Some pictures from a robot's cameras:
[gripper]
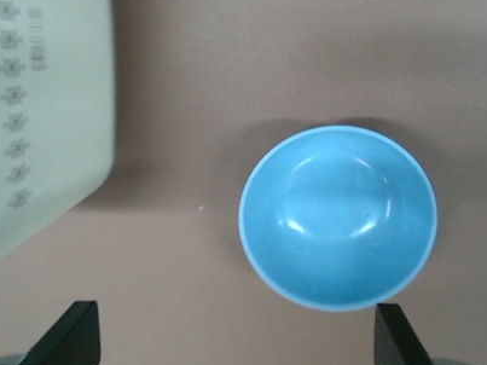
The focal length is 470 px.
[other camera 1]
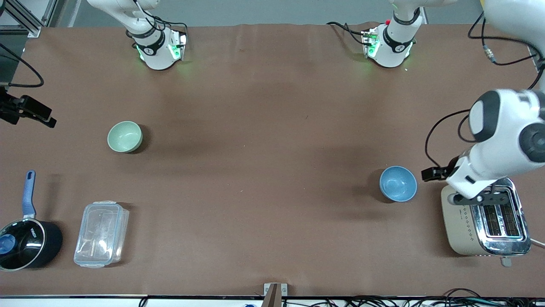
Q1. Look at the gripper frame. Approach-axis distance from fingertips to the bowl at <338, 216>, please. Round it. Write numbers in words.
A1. twenty centimetres

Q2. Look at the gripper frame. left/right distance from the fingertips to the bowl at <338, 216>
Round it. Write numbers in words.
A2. seven centimetres to the right

